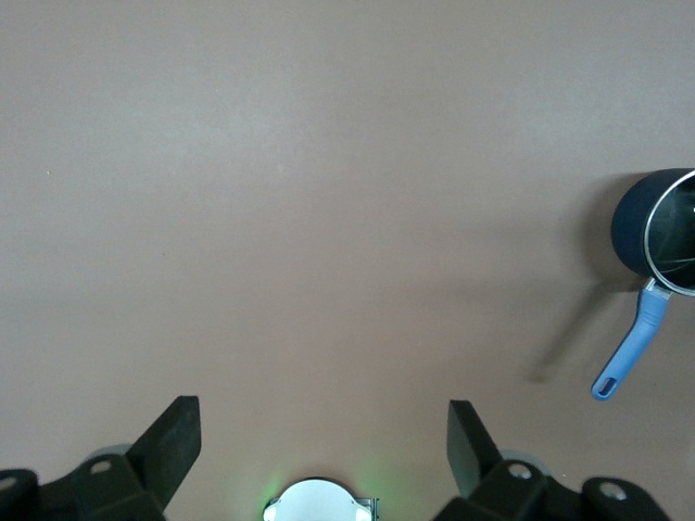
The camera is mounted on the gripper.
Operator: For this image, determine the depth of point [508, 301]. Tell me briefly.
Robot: Roughly 64.5 cm.
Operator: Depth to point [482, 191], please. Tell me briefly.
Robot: Looks like 61.1 cm.
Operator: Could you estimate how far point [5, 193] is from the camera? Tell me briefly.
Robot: Estimated at 63.9 cm.
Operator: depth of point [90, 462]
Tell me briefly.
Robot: 10.5 cm or so.
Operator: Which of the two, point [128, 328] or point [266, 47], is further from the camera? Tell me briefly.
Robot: The more distant is point [128, 328].
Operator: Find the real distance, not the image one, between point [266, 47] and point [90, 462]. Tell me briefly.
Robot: Straight line: 59.3 cm.
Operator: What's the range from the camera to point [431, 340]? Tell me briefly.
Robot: Roughly 66.4 cm from the viewpoint.
